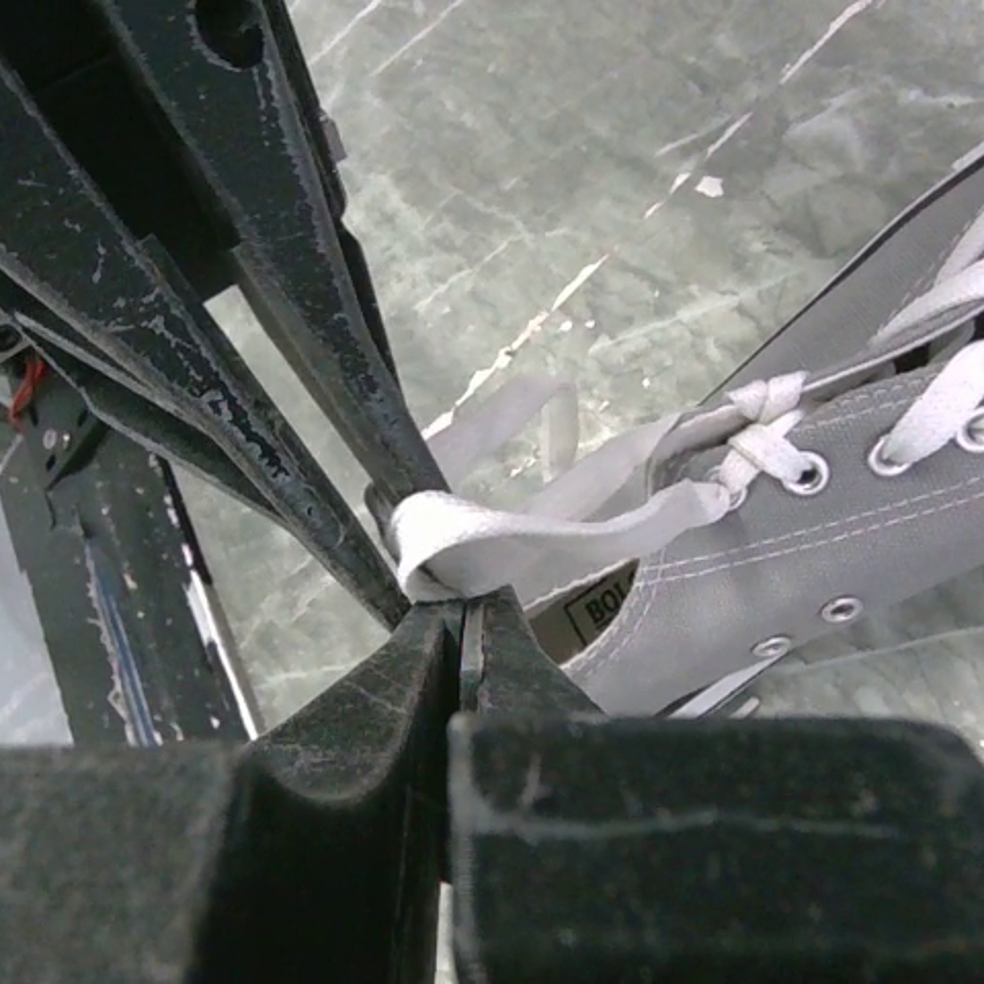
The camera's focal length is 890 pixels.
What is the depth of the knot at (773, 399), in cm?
17.5
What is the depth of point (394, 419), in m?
0.120
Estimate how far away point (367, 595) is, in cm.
12.8
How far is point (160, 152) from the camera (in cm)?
10.9
